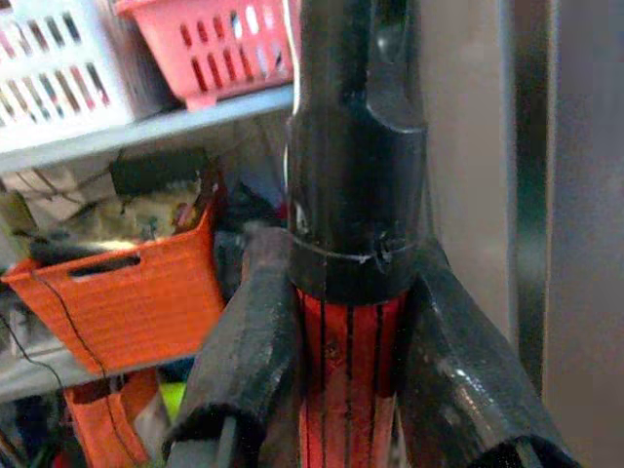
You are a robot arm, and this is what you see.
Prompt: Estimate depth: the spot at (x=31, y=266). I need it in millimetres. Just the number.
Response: 602

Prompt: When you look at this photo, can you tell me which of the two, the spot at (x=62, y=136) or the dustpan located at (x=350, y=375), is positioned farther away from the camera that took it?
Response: spot at (x=62, y=136)

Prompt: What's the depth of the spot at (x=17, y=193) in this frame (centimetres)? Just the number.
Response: 80.1

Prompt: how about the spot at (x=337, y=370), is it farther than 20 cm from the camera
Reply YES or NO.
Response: NO.

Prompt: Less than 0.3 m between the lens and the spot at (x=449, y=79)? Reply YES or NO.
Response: NO.

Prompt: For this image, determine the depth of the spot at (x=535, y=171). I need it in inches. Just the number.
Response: 13.9

